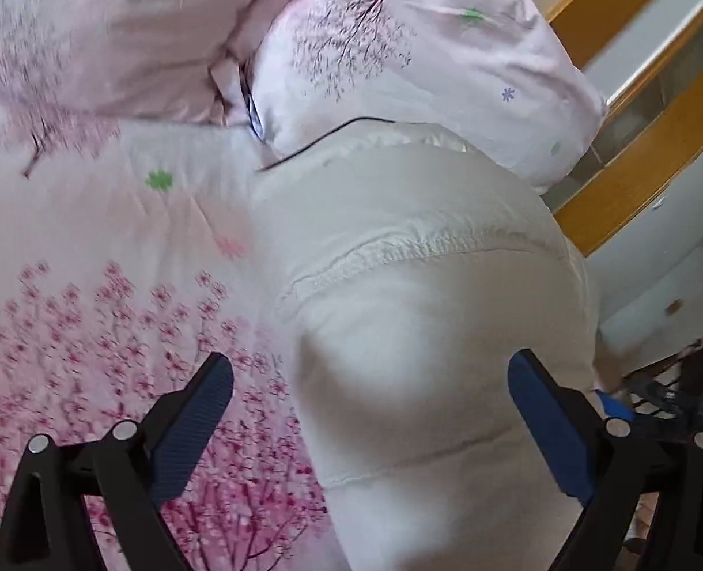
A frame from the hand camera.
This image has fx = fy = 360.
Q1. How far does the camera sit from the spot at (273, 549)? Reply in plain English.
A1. Approximately 5.6 inches.

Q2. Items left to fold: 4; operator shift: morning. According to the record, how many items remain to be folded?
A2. There are 4 items left to fold.

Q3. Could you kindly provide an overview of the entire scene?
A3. A bed is covered with a pale sheet printed with pink blossoms, and matching pillows rest at the top. A puffy, cream-coloured fabric item with stitched seams lies on the bed, while orange-brown wooden pieces are visible at the upper right. The two fingers of a black gripper, each with a blue inner pad, extend in from the lower edge.

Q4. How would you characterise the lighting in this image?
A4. Soft and fairly dim indoor lighting.

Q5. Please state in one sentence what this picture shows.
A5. The picture shows a cream padded fabric item lying on a bed with floral bedding, viewed between the two blue-padded fingers of a black gripper.

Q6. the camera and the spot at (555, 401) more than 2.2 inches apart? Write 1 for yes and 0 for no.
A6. 1

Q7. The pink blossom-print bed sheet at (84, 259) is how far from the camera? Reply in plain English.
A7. 6.5 inches from the camera.

